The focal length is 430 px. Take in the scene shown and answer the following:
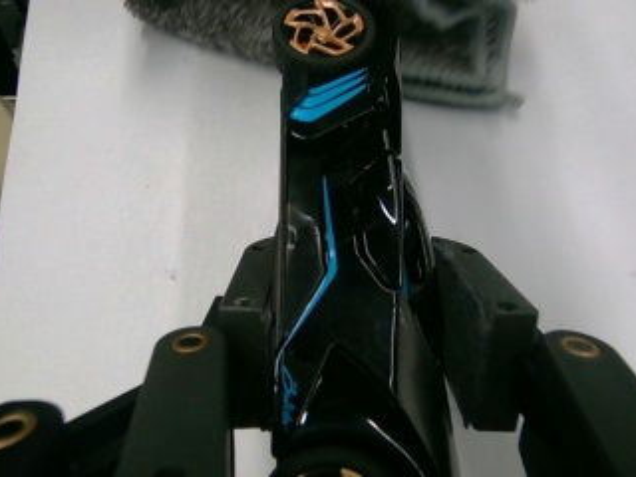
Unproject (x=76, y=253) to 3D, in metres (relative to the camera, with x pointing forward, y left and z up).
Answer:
(0.144, 0.081, -0.005)

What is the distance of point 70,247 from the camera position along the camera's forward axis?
0.474 ft

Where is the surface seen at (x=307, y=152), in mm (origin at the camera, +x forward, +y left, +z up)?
(85, 2, 17)

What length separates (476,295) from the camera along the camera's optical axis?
74mm

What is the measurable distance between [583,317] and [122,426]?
131mm

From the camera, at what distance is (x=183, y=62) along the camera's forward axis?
173 mm

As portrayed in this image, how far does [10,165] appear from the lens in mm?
157

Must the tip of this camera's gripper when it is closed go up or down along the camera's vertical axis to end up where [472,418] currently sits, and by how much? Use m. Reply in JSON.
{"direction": "down", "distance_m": 0.024}

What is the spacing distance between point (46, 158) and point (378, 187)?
0.136 m

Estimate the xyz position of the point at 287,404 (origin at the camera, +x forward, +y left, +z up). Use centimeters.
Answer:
(6.9, 0.5, -2.7)

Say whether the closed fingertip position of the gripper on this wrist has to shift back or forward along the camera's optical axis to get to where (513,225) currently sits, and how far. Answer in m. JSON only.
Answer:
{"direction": "forward", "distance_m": 0.032}

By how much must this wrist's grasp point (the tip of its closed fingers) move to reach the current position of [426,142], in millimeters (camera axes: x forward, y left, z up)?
(44, -31, 41)

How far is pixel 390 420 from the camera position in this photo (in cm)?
6.7

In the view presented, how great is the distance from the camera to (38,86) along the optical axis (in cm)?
17.0

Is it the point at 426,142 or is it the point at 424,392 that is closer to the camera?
the point at 424,392

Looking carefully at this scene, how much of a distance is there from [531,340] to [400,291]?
0.073 ft

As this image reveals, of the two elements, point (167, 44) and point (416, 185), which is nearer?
point (416, 185)

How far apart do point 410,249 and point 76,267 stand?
0.373ft

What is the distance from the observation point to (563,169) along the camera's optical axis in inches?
5.97

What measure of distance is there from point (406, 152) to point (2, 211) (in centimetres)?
14.4

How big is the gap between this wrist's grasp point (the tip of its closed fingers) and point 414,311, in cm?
3.5

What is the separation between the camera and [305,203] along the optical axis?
0.083 metres

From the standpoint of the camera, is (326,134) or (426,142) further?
(426,142)

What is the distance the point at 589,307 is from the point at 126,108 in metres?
0.176

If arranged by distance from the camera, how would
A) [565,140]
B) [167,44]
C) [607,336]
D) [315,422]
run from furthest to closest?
[167,44], [565,140], [607,336], [315,422]

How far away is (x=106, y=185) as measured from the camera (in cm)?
15.3

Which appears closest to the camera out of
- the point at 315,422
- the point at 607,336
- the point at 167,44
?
the point at 315,422
